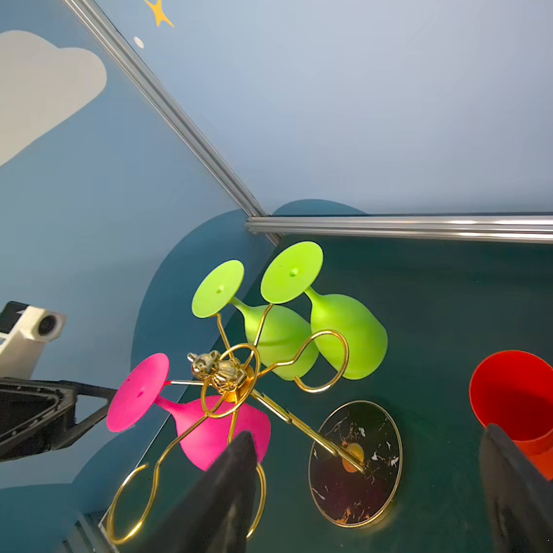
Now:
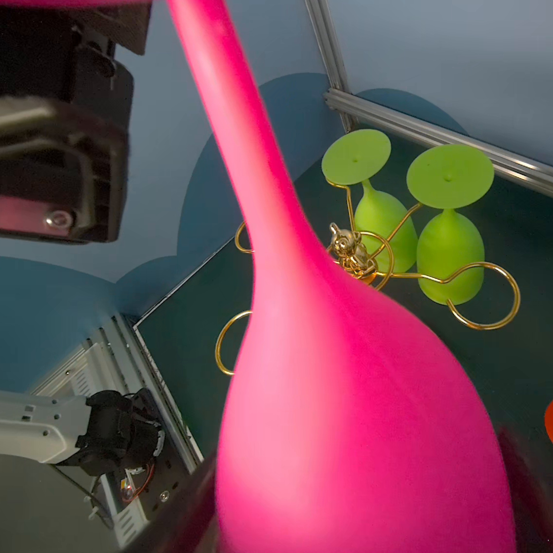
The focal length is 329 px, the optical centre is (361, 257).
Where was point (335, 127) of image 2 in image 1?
[264, 246]
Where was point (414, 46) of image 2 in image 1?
[294, 165]
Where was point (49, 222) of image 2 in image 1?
moved
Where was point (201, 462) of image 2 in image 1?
on the gripper
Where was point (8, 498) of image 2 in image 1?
out of view
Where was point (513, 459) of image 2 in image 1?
on the gripper
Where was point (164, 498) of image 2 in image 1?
on the gripper
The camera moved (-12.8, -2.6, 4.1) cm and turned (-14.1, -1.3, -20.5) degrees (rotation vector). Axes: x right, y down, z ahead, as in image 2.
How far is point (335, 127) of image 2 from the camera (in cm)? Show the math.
In image 1: (264, 246)
Lens distortion: small, but non-square pixels can throw off triangulation
Depth by eye: about 92.9 cm
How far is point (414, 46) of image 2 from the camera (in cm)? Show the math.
In image 1: (294, 165)
Lens distortion: small, but non-square pixels can throw off triangulation
Depth by eye: about 63.3 cm
